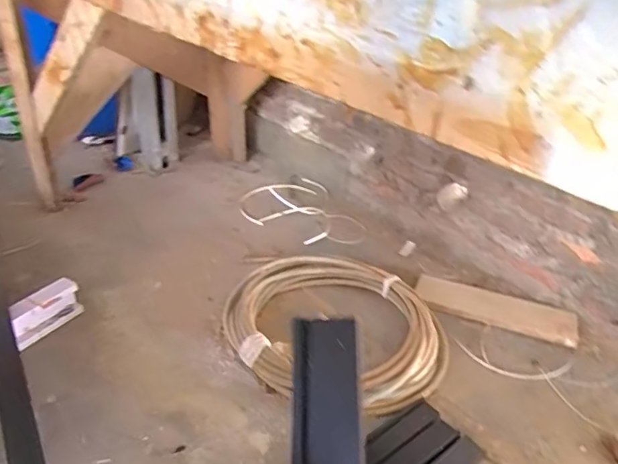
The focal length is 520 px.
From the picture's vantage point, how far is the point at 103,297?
3.823ft

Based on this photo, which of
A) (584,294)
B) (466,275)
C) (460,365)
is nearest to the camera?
(460,365)

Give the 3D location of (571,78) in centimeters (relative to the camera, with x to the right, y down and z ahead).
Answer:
(15.9, -9.3, 31.7)

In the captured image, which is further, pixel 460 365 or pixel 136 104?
pixel 136 104

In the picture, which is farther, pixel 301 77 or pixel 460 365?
pixel 460 365

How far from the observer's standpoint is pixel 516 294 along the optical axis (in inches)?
49.12

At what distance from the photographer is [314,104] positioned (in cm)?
156.5

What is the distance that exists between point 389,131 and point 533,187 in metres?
0.474

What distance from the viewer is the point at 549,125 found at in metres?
0.337

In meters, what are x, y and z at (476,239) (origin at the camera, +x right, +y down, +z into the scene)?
(0.422, 0.019, 1.312)

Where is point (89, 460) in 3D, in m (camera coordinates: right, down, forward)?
(-0.348, 0.363, 0.828)

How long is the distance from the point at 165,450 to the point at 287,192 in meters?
0.903

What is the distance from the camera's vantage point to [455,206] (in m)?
1.362

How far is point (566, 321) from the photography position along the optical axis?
3.771 ft

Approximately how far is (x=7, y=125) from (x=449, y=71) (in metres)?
1.792

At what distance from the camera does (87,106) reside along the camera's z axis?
4.518 ft

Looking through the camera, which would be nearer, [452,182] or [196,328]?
[196,328]

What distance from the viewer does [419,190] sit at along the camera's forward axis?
141.3cm

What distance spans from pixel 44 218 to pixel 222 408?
0.807 m

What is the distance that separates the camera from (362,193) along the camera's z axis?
1513 millimetres

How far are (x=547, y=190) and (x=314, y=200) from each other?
0.701m

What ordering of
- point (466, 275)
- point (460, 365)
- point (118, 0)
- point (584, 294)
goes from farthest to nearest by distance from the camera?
point (466, 275) > point (584, 294) > point (460, 365) > point (118, 0)

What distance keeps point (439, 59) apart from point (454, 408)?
764mm
